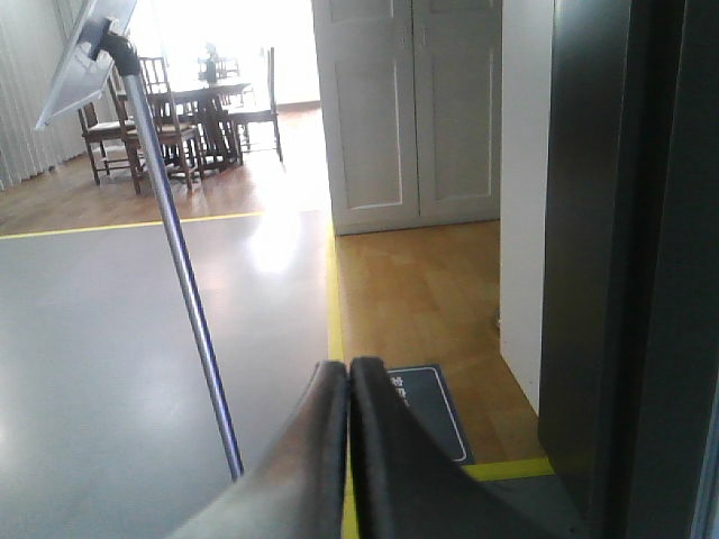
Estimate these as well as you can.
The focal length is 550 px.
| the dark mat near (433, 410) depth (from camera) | 1.56 m. |
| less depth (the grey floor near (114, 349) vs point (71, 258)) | The grey floor near (114, 349). |
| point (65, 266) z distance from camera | 2.93 m. |
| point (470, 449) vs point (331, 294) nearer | Point (470, 449). |
